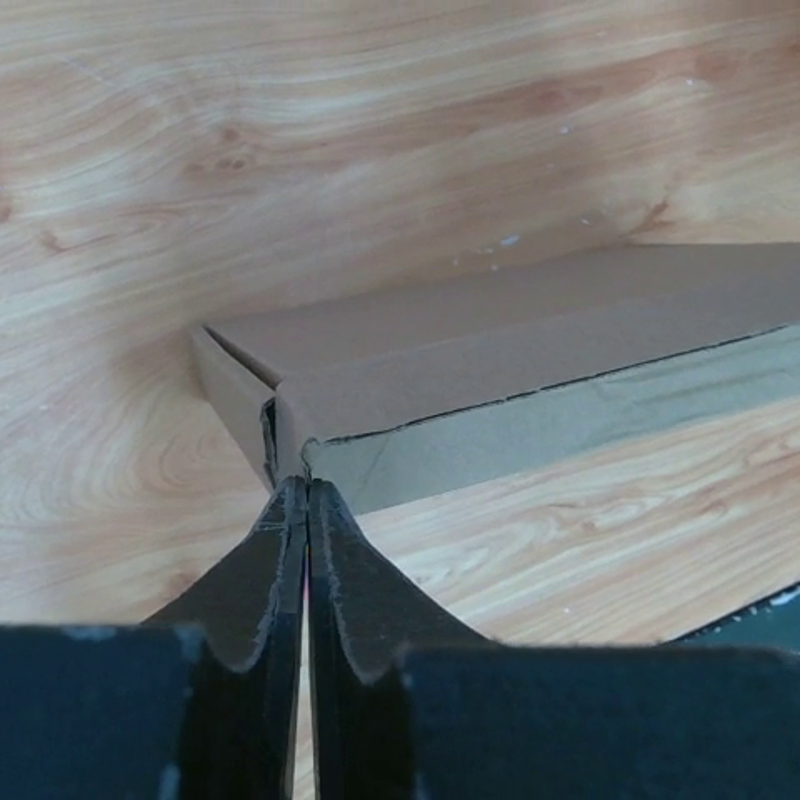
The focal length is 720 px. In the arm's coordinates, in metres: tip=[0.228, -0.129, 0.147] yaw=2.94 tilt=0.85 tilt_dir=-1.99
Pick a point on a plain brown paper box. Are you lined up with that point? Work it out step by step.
Plain brown paper box: pixel (405, 392)
Where the gripper would land if it went straight down: (222, 425)
Offset right in the picture ≈ 0.023 m
Offset up in the picture ≈ 0.020 m
Picture right, in the arm's axes = (cos(yaw), sin(yaw)) = (cos(2.94), sin(2.94)) = (-0.980, 0.200)
Picture up, in the arm's axes = (-sin(yaw), cos(yaw)) = (-0.200, -0.980)
Move = offset right × picture right + offset up × picture up = 0.023 × (-0.980, 0.200) + 0.020 × (-0.200, -0.980) = (-0.027, -0.015) m
New position = tip + move = (0.228, -0.129) + (-0.027, -0.015) = (0.201, -0.144) m
Length of the move = √((-0.027)² + (-0.015)²) = 0.031 m
Lined up (within 0.02 m)? 0.031 ≥ 0.02, so no
